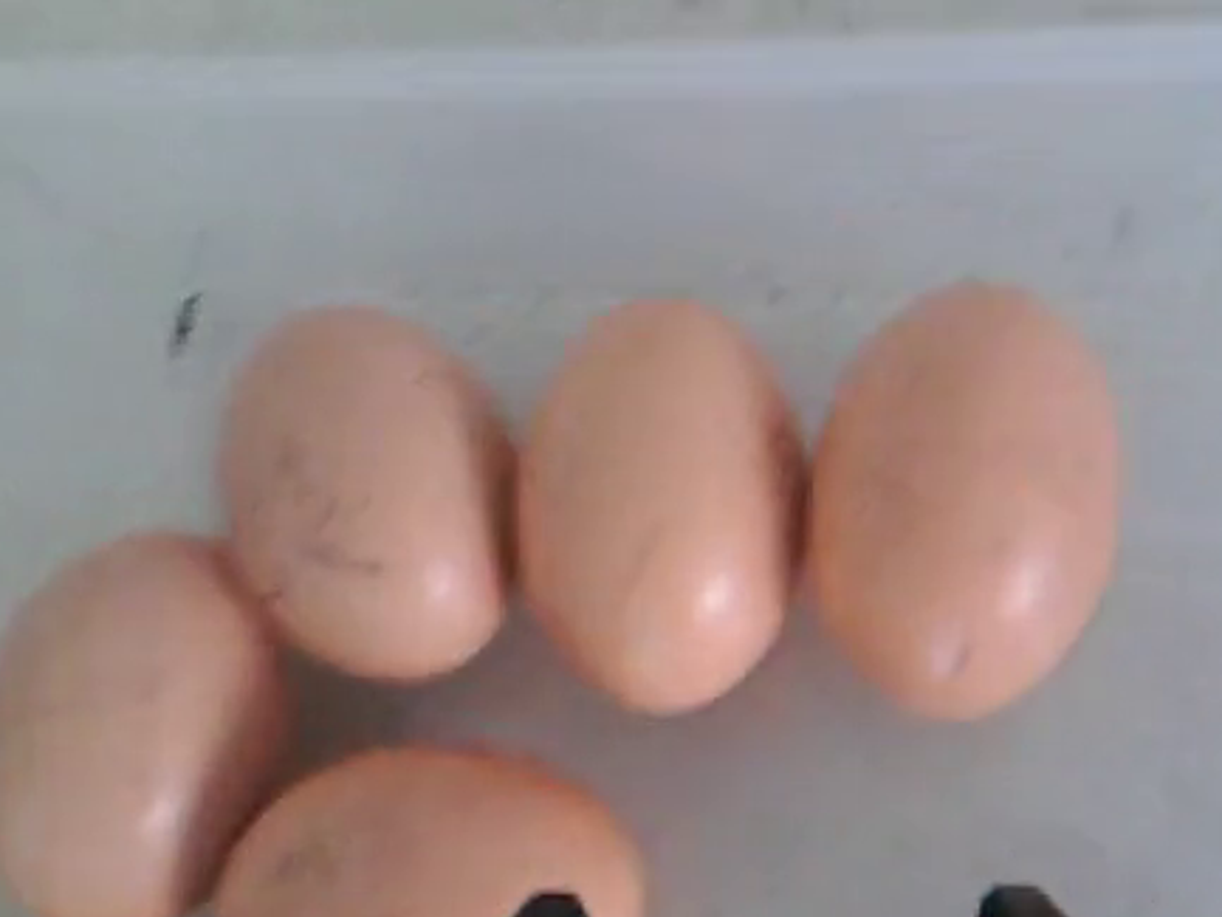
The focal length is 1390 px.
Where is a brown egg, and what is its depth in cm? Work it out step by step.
Location: (963, 514)
Edge pixels: (963, 286), (963, 718)
Apparent size = 718 - 286 = 432 px
True size ~ 5.9 cm
Depth = focal length * true size / apparent size = 1390 * 5.9 / 432 = 19.0 cm
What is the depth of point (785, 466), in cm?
19.6
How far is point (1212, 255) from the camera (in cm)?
22.9
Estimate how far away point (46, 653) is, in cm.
19.2
